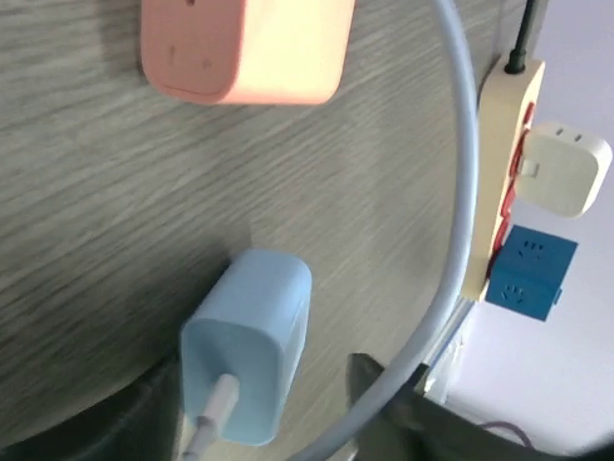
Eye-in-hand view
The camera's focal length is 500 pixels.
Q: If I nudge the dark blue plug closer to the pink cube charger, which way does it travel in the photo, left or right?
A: left
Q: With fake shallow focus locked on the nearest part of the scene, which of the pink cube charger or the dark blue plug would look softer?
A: the dark blue plug
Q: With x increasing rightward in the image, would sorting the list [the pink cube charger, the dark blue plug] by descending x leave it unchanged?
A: no
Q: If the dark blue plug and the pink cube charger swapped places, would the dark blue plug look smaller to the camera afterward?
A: no
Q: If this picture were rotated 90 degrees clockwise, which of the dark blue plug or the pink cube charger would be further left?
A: the dark blue plug
